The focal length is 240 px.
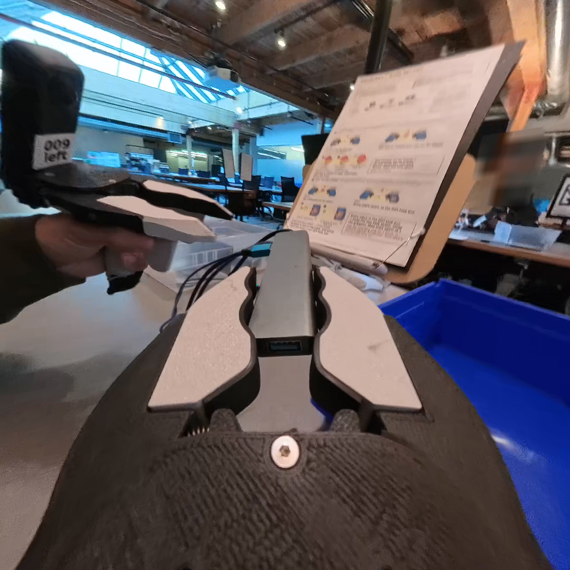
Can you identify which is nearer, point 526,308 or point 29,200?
point 29,200

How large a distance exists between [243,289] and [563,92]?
6658 mm

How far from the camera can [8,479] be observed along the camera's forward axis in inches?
6.92

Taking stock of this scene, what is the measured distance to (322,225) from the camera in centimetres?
50.9

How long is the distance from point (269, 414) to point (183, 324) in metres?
0.199

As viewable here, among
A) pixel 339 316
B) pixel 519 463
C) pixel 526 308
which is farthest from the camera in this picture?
pixel 526 308

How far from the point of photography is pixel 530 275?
4.060ft

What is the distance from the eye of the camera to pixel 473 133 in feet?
1.284

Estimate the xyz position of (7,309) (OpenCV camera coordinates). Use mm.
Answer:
(-257, 22, 222)

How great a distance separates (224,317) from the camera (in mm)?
91

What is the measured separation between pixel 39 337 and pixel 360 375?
1.405ft

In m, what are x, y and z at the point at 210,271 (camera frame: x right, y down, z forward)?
(-0.125, -0.023, 0.401)

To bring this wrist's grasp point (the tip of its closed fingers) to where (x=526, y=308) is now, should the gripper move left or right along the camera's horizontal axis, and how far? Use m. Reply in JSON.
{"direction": "right", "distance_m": 0.313}

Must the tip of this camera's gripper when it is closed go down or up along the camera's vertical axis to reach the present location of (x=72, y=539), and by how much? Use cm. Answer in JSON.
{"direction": "down", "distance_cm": 5.0}

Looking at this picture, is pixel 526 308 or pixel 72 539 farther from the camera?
pixel 526 308

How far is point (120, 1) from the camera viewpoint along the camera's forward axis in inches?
142.82

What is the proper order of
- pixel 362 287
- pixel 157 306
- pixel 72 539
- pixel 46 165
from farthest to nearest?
pixel 362 287, pixel 157 306, pixel 46 165, pixel 72 539

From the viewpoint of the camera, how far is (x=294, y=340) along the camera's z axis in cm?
9.0

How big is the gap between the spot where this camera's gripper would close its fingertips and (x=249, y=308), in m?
0.050

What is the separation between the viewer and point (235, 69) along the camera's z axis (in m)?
4.991

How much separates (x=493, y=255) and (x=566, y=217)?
100.1 centimetres

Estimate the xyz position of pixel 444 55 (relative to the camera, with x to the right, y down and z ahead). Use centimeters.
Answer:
(276.1, -397.3, 413.8)

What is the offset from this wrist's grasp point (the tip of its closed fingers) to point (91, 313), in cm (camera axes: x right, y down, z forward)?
(-30.8, 5.2, 23.6)

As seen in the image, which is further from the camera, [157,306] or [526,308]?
[157,306]

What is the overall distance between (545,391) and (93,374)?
0.553 metres

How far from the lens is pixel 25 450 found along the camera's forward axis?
0.194 metres

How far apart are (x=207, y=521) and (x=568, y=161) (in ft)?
26.615
